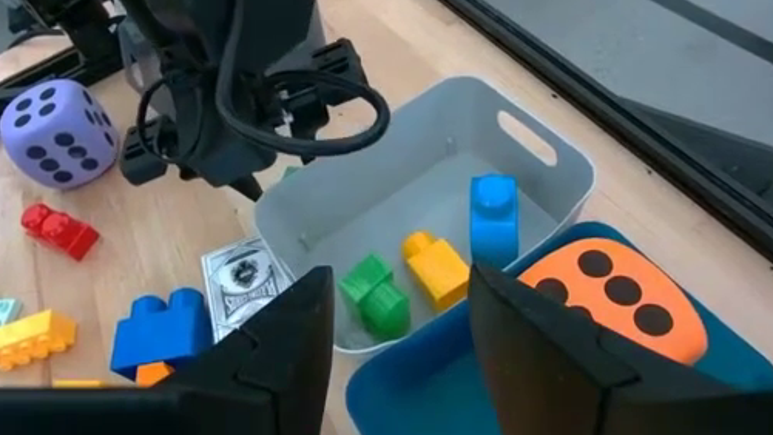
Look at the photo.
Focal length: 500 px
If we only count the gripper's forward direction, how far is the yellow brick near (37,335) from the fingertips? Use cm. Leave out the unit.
22.6
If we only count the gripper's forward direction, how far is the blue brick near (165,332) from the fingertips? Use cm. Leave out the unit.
20.6
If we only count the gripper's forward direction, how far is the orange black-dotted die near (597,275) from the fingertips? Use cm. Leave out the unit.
13.5
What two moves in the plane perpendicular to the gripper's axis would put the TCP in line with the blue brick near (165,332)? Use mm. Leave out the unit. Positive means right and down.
-145, 161
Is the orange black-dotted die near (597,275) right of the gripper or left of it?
right
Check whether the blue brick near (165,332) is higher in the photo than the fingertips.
no
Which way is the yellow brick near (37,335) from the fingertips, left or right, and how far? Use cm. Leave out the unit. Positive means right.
-25.5
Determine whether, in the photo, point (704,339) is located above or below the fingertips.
below
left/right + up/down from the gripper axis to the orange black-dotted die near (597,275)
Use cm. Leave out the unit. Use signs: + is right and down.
11.9, 7.4
